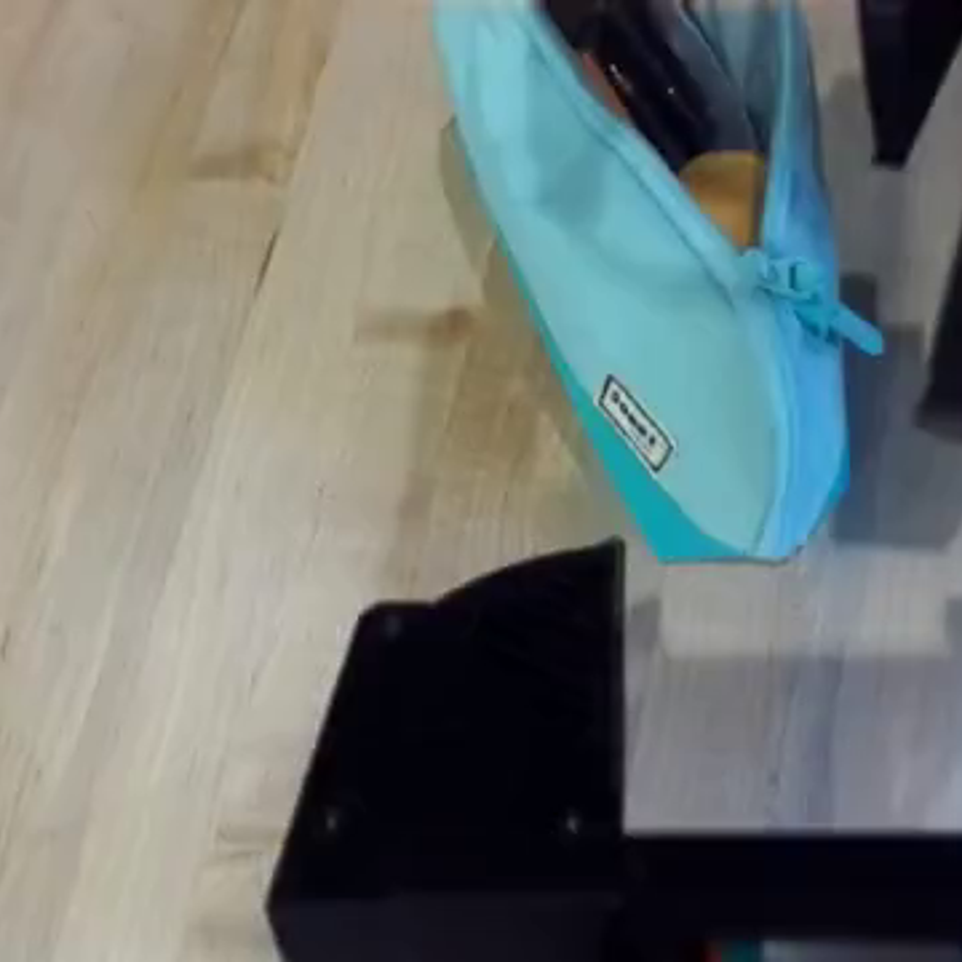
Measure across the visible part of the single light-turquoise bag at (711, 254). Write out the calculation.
Physical span ≈ 10.7 cm
Endpoints: (524, 301), (830, 225)
Span in pixels = √((830 − 524)² + (301 − 225)²) = 315 px
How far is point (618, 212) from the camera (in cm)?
29.7
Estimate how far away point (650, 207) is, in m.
0.29
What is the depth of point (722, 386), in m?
0.28
